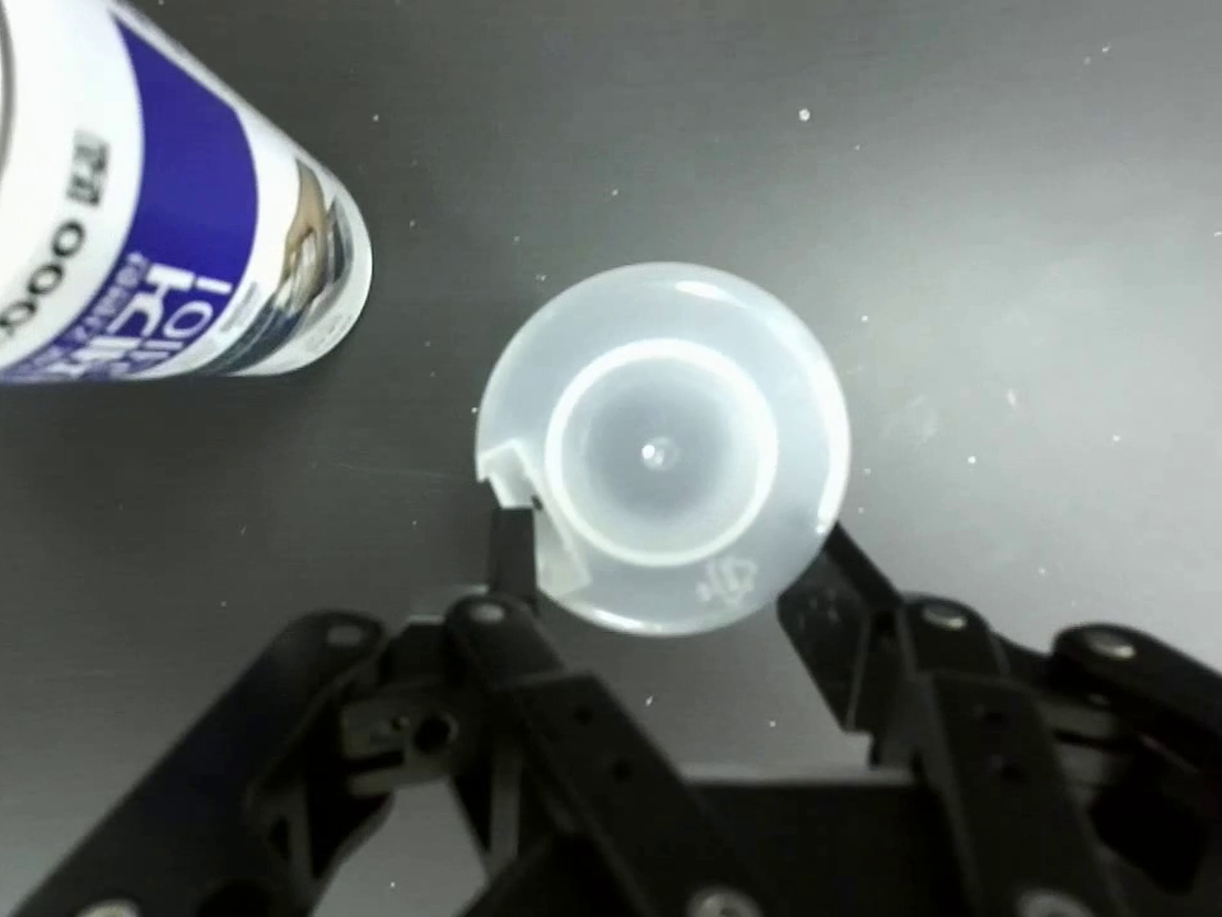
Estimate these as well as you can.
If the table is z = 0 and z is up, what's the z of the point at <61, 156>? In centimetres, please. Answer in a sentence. It's 15.7 centimeters up.
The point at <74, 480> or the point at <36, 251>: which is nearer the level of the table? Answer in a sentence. The point at <74, 480> is lower.
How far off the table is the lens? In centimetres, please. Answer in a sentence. The camera is at 26.0 centimeters.
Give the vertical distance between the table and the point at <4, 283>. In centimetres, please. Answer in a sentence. Its height is 15.8 centimeters.
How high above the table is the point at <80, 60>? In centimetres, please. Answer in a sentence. It's 15.5 centimeters up.
